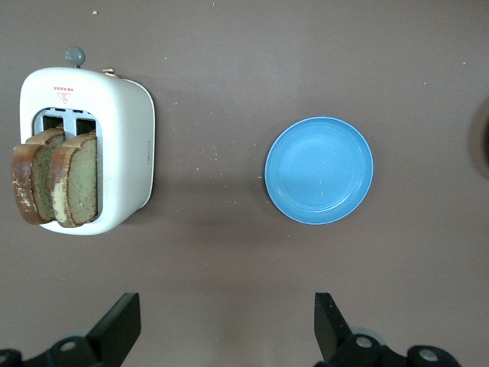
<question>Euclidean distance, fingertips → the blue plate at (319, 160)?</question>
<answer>About 16.7 in.</answer>
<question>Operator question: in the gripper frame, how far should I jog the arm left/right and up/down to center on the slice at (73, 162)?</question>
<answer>7.3 in to the left; 2.9 in up.</answer>
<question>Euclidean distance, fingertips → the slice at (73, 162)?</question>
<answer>About 10.4 in.</answer>
